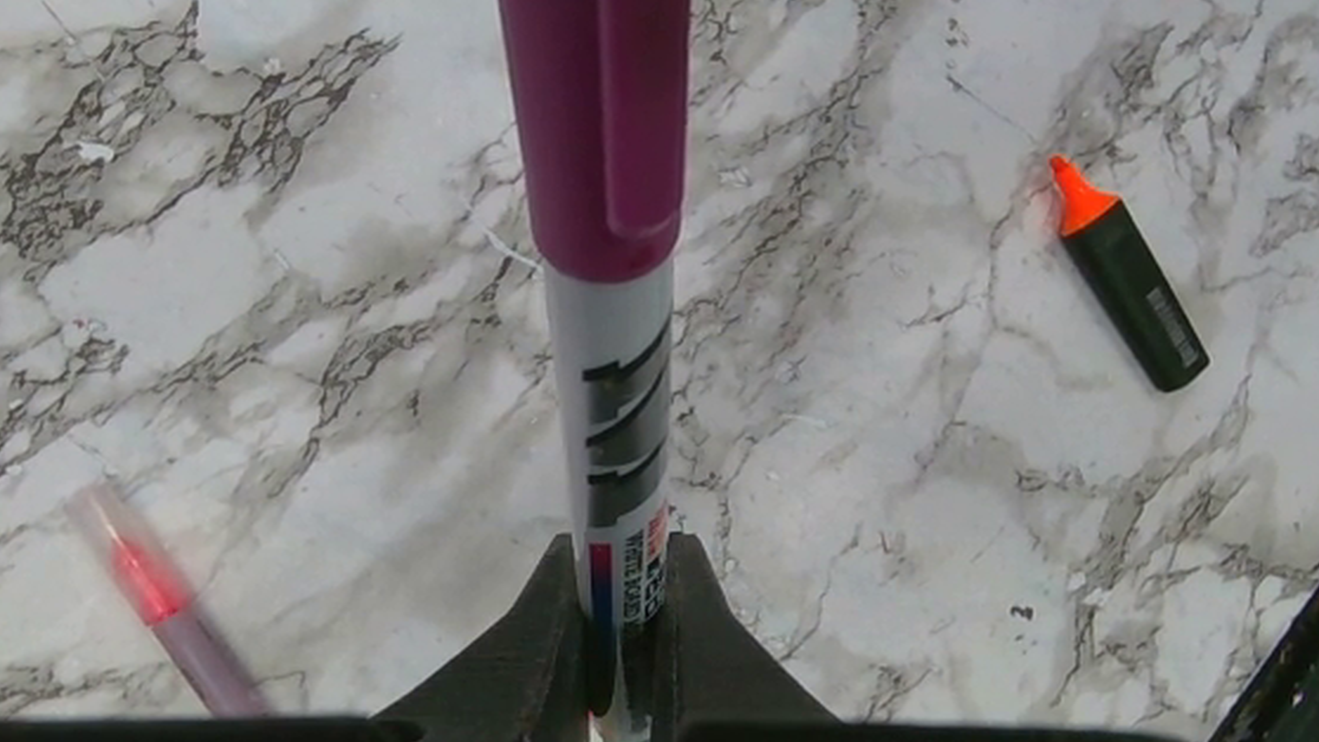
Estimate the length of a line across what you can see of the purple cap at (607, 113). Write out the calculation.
Actual size: about 1.0 cm
Endpoints: (515, 112), (686, 115)
Apparent size = sqrt((686 - 515)^2 + (115 - 112)^2) = 171 px
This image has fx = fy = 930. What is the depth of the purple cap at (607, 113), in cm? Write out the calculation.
Distance from the camera = focal length * actual size / apparent size = 930 * 1.0 / 171 = 5.4 cm
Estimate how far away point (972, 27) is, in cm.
34.8
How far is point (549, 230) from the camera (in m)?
0.063
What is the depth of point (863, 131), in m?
0.330
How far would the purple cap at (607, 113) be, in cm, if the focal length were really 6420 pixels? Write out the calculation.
Distance from the camera = focal length * actual size / apparent size = 6420 * 1.0 / 171 = 37.5 cm
